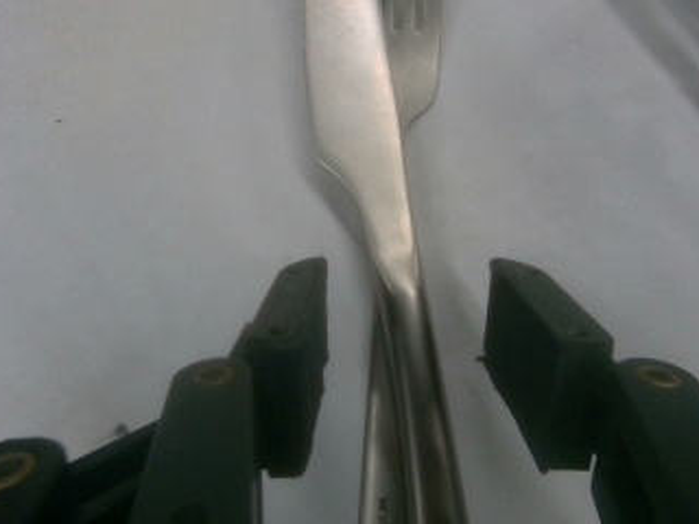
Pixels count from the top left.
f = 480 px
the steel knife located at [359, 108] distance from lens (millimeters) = 111
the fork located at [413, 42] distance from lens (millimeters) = 130
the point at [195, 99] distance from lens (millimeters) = 133
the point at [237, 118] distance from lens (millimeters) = 132
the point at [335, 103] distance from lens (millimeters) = 111
